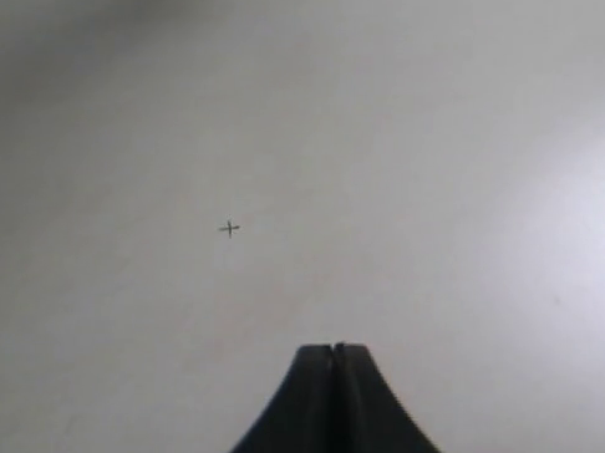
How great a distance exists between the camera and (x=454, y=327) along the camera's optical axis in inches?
11.99

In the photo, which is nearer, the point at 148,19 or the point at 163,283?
the point at 163,283

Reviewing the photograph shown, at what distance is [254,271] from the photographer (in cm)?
29.2

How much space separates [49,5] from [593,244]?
348mm

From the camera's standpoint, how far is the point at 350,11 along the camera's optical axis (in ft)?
1.442

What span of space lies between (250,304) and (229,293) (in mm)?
11

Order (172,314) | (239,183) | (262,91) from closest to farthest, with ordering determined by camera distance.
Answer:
(172,314) → (239,183) → (262,91)

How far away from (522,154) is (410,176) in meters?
0.093

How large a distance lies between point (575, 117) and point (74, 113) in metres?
0.338

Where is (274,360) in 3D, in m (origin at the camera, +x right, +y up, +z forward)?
(-0.012, -0.058, 0.269)

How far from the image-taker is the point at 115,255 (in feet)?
0.911

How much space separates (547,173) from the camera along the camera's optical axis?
395 millimetres

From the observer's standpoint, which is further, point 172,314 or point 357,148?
point 357,148

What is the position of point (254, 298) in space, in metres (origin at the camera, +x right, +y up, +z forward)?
(-0.022, -0.033, 0.284)

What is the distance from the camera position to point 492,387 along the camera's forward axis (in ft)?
0.953

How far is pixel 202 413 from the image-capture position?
24.7 centimetres

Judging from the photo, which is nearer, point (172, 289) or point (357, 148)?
point (172, 289)

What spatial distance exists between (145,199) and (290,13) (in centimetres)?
19.1

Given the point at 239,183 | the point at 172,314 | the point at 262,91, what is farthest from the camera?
the point at 262,91

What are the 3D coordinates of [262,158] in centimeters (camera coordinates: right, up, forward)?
(-2.2, 3.7, 33.5)

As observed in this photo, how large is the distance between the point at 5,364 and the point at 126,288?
0.054 metres

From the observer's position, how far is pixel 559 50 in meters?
0.489

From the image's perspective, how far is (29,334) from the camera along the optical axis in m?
0.248
